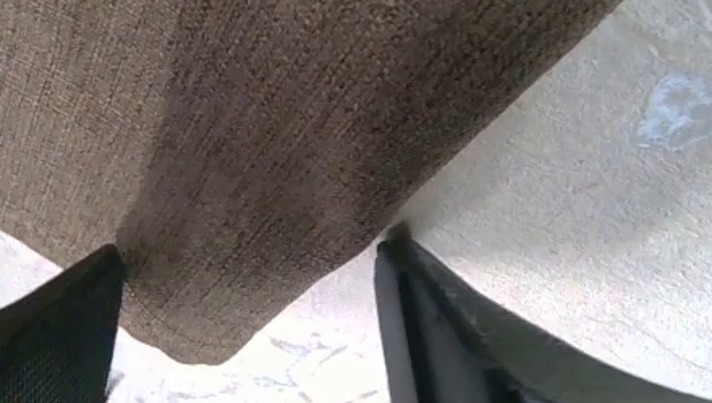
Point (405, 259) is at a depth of 14 cm.
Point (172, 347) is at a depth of 19 cm.
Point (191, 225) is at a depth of 14 cm.
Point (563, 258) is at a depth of 15 cm.
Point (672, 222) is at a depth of 13 cm.
